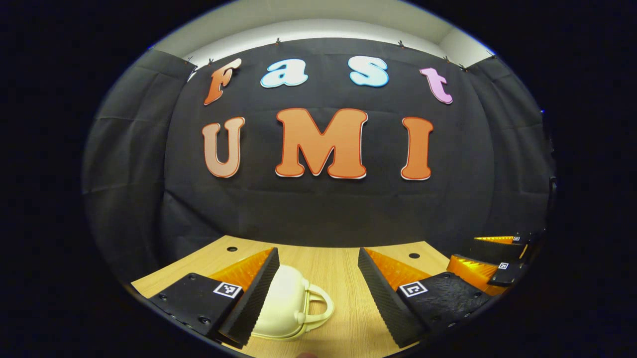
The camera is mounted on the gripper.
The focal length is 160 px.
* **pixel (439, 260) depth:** 0.463 m
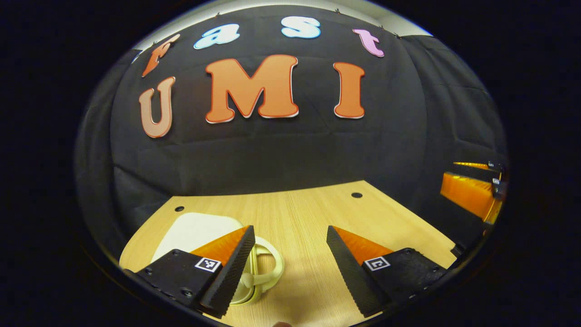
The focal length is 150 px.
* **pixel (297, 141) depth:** 0.601 m
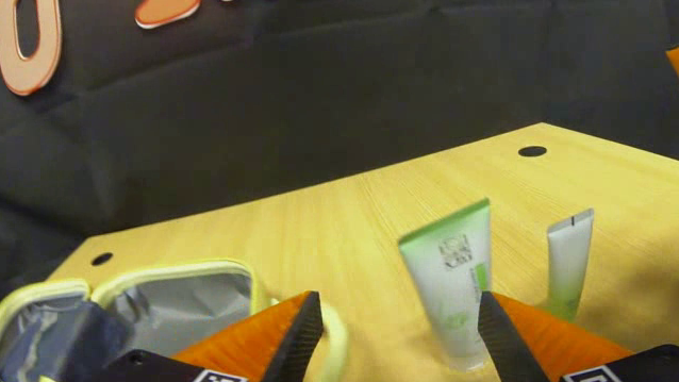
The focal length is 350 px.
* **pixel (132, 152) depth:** 0.595 m
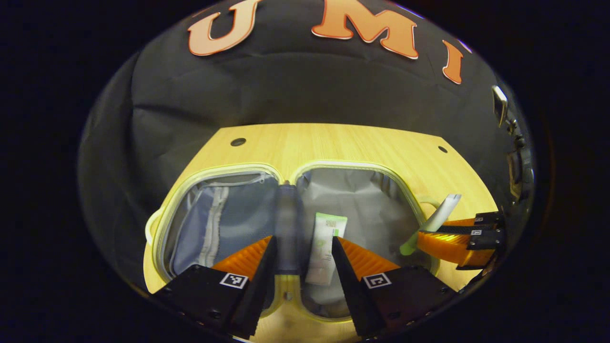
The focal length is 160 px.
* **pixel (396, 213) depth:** 0.254 m
